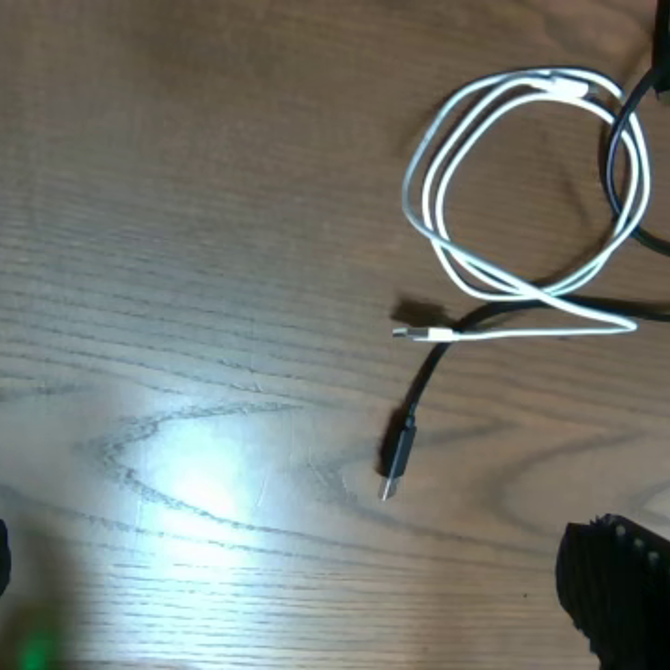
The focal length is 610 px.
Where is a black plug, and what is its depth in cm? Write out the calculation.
Location: (401, 430)
Edge pixels: (382, 499), (407, 406)
Size in the image = sqrt((407 - 382)**2 + (499 - 406)**2) = 96 px
Actual size ~ 5.3 cm
Depth = focal length * actual size / size in the image = 610 * 5.3 / 96 = 33.7 cm
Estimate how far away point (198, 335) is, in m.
0.279
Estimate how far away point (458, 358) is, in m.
0.305
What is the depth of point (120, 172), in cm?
25.0
